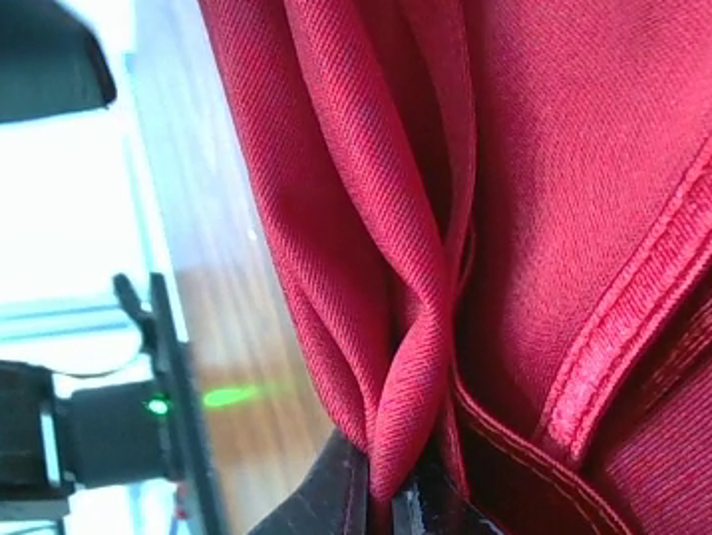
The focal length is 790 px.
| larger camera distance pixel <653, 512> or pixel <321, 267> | Pixel <321, 267>. |
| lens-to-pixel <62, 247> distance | 79 centimeters. |
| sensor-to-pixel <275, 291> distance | 26 centimeters. |
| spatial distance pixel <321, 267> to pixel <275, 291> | 14 centimeters. |
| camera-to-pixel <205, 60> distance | 33 centimeters. |
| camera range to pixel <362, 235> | 12 centimeters. |
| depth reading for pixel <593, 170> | 10 centimeters. |
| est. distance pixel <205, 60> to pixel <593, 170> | 26 centimeters. |
